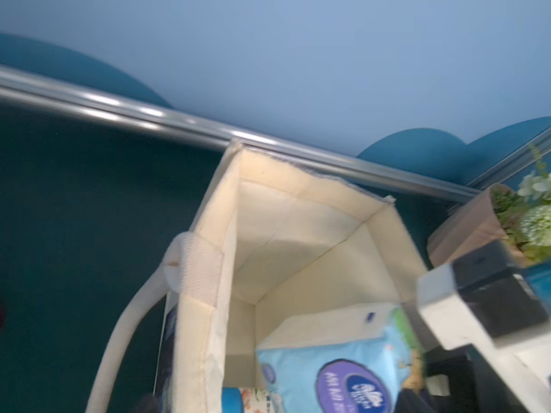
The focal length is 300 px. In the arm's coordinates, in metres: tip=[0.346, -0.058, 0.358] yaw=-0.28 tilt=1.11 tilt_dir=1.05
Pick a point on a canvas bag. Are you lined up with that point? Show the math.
Canvas bag: pixel (293, 244)
Spot straight below the gripper: (209, 409)
Gap right in the picture ≈ 0.090 m
Gap up in the picture ≈ 0.149 m
Picture right, in the arm's axes = (cos(yaw), sin(yaw)) = (cos(-0.28), sin(-0.28)) = (0.961, -0.276)
Picture up, in the arm's axes = (-sin(yaw), cos(yaw)) = (0.276, 0.961)
Move = gap right × picture right + gap up × picture up = 0.090 × (0.961, -0.276) + 0.149 × (0.276, 0.961) = (0.128, 0.118) m
Target = tip + move = (0.346, -0.058) + (0.128, 0.118) = (0.474, 0.060) m
Distance to move = √(0.128² + 0.118²) = 0.174 m
Lined up (within 0.02 m)? 0.174 ≥ 0.02, so no
